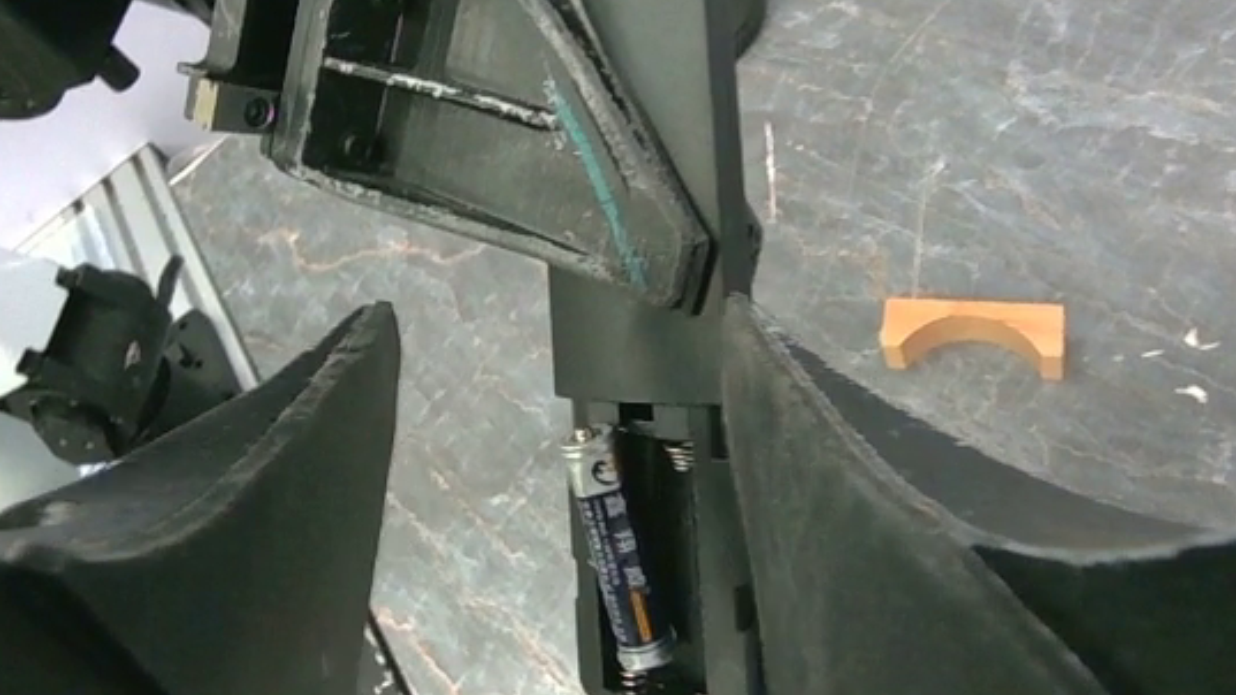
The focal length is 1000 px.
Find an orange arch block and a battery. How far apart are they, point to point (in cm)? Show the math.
Orange arch block: pixel (928, 321), depth: about 44.7 cm
Battery: pixel (643, 640), depth: about 17.1 cm
Offset in the image plane: about 15.1 cm
Depth offset = 44.7 - 17.1 = 27.6 cm
Distance = sqrt(offset in the image plane^2 + depth offset^2) = sqrt(15.1^2 + 27.6^2) = 31.5 cm
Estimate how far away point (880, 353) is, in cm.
47.5
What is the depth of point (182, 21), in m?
0.780
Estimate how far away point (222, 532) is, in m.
0.074
